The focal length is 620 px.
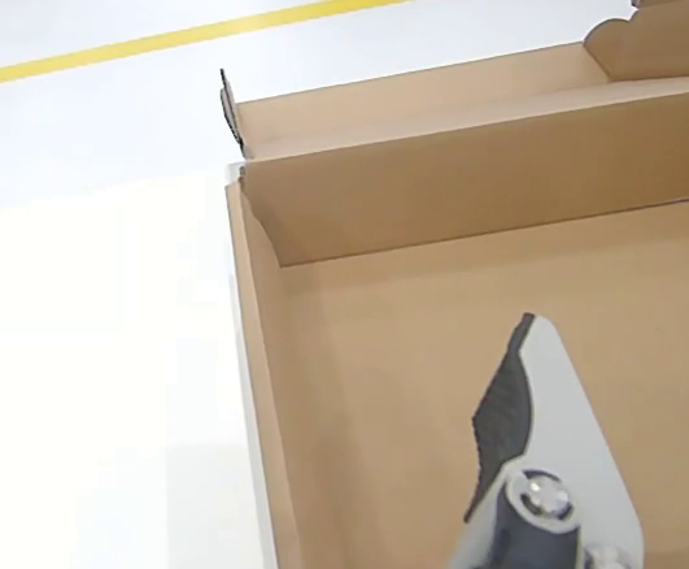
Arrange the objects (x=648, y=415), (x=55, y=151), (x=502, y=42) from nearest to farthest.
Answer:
(x=648, y=415)
(x=55, y=151)
(x=502, y=42)

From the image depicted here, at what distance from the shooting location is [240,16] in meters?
1.952

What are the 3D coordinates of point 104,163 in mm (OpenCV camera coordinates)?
(-609, -316, 1523)

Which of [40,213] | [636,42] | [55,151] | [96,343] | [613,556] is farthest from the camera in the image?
[55,151]

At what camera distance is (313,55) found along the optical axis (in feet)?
5.865

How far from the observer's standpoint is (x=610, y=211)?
38.5cm

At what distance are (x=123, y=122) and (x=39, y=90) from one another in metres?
0.378

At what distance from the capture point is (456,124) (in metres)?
0.344

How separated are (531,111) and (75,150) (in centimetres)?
148.2

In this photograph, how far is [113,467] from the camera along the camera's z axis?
283mm

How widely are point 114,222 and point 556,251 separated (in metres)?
0.264

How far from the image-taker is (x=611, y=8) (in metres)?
1.879

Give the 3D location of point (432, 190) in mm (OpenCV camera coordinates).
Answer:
(46, -51, 353)

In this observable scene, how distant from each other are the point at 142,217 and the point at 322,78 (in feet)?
4.649

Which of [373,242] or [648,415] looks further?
[373,242]

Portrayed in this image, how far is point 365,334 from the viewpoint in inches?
12.96

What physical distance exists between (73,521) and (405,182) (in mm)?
240

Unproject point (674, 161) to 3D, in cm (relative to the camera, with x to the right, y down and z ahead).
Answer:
(17.4, -6.6, 37.3)

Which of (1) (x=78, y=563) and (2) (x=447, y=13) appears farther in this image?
(2) (x=447, y=13)

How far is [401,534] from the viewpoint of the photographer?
0.864ft

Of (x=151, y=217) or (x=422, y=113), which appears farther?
(x=422, y=113)

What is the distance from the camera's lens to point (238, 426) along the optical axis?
30.2 centimetres

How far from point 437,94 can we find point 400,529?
0.388 metres
